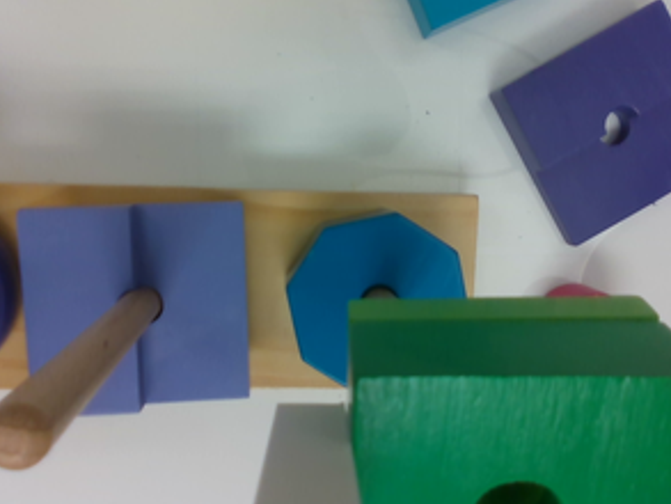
measured distance the spot at pixel (658, 111) to the spot at pixel (216, 331) (centimeters):
21.9
the spot at pixel (216, 331) depth value (centimeters):
27.2
the spot at pixel (150, 108) camera depth (centimeters):
31.0
front-most of the spot at pixel (127, 273), the spot at pixel (608, 124):
spot at pixel (127, 273)
the spot at pixel (658, 111) behind the spot at pixel (1, 450) (depth) (centimeters):
18.7
Distance (the spot at pixel (127, 273), the spot at pixel (1, 450)) (centimeters):
13.0
